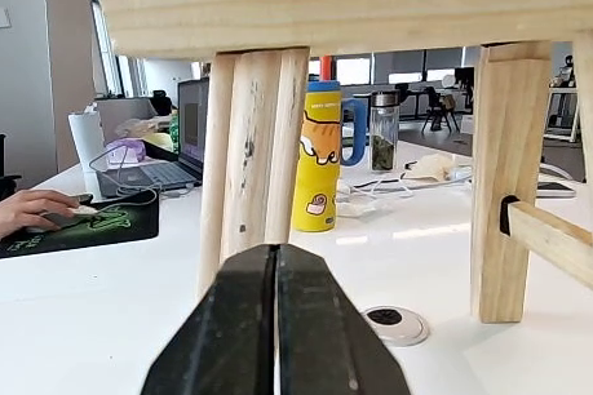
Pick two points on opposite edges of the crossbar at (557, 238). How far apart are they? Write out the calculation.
Actual size ≈ 2.4 cm
Opposite edges: (545, 259), (567, 223)
Size in the image = √((567 − 545)² + (259 − 223)²) = 42 px
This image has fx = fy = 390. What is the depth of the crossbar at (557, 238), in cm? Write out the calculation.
Depth = focal length × actual size / size in the image = 390 × 2.4 / 42 = 22.3 cm
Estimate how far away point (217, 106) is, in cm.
15.1
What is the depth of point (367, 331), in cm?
6.5
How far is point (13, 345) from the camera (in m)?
0.340
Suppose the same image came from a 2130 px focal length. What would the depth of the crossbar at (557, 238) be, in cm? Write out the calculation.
Depth = focal length × actual size / size in the image = 2130 × 2.4 / 42 = 121.7 cm
